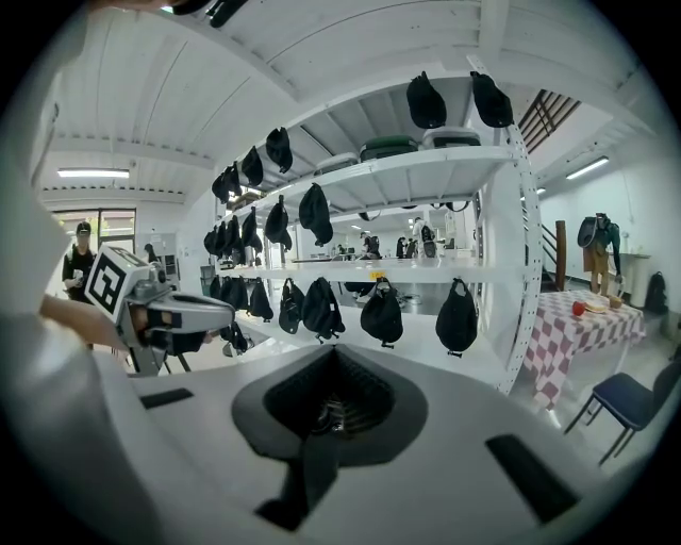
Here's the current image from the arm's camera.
Given the point at (425,209) and the point at (230,236), the farther one from the lens is the point at (425,209).
Looking through the camera, the point at (451,246) is about 3963 millimeters away.
The segment joining the point at (230,236) and the point at (217,262) has a length of 430 millimeters.
The point at (239,348) sits 1137 millimeters from the camera.
Measured from the camera, the point at (217,262) is 1186 millimeters away.
Taking depth into account, the point at (425,209) and the point at (239,348) are 5987 millimeters apart.
The depth of the point at (304,158) is 1106 millimeters.
